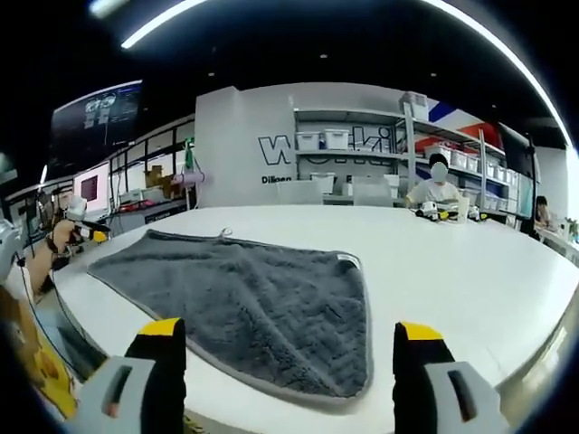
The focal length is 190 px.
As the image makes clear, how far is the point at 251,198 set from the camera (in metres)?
2.95

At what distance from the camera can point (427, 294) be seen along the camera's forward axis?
258 mm

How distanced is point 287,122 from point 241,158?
923 mm

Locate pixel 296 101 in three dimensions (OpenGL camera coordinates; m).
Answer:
(0.086, 2.058, -2.481)

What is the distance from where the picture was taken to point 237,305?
0.26m

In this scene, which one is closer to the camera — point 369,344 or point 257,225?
point 369,344

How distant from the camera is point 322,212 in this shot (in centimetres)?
101.0

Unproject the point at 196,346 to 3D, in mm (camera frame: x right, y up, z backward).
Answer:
(-111, -135, -176)

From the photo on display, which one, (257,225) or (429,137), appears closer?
(257,225)

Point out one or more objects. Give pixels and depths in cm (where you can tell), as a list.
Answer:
- table [470, 262]
- towel [249, 303]: 25.9 cm

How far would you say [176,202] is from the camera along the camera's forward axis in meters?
2.44

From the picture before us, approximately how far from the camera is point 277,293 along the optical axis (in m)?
0.28

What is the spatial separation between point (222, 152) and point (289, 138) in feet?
3.59

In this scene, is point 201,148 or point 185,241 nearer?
point 185,241

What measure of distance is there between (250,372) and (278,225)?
2.042 feet

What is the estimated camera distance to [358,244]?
20.22 inches

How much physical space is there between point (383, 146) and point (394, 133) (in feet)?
1.05

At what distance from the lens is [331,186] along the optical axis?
2.31 metres
